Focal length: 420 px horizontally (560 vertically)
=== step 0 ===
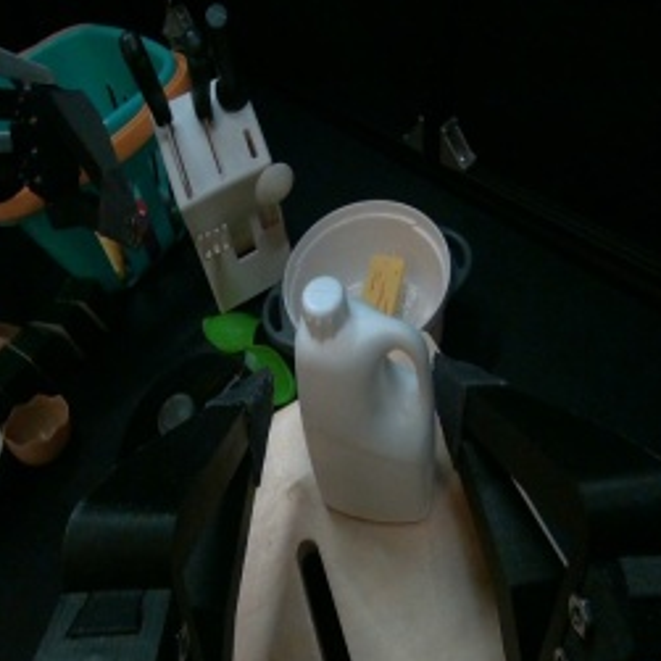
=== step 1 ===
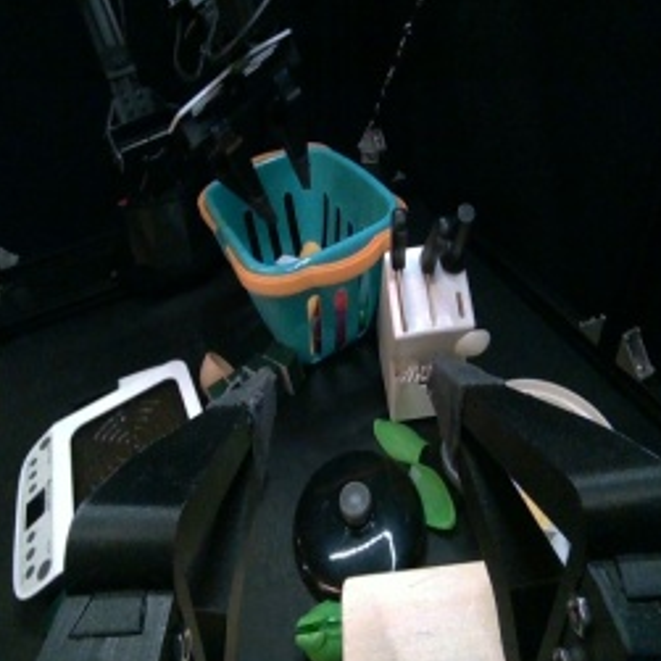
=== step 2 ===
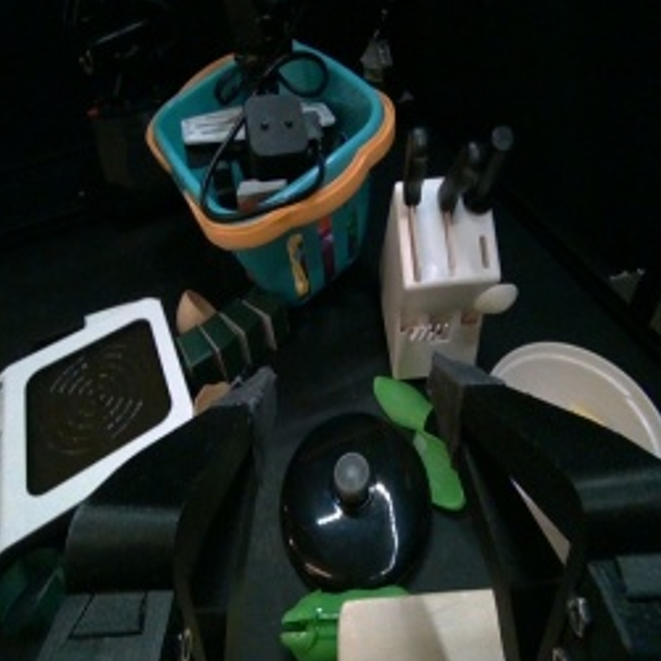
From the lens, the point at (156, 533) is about 7cm away.
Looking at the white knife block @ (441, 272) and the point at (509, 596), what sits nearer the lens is the point at (509, 596).
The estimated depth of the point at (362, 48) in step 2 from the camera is 69cm.
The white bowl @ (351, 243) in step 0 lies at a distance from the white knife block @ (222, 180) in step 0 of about 10cm.
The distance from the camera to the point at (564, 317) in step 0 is 28cm.
